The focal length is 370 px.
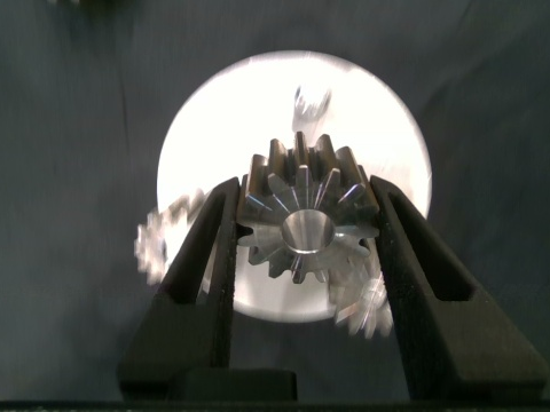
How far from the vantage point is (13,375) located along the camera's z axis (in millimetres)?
254

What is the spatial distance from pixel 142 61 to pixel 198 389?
0.17m

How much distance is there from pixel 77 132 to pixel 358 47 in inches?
5.81

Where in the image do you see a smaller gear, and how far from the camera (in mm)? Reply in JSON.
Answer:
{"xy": [300, 223], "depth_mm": 106}

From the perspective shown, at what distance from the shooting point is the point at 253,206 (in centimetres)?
10.4

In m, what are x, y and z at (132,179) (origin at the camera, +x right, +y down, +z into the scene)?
(-0.077, -0.015, 0.199)

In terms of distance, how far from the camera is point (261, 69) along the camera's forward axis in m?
0.17

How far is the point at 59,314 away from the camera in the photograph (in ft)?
0.77

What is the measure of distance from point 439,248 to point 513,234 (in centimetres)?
13.2

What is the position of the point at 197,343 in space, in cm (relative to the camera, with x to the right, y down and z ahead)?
(-1.4, 2.6, 6.8)

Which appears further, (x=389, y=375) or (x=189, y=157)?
(x=389, y=375)

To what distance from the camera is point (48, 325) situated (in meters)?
0.24

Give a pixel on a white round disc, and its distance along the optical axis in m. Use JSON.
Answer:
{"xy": [218, 126], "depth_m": 0.183}

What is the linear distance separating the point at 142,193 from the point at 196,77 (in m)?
0.07

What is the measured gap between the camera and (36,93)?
18.8cm

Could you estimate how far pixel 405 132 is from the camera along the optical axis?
0.574ft

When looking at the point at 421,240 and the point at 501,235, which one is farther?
the point at 501,235

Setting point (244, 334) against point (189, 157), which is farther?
point (244, 334)

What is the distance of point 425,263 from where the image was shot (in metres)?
0.09
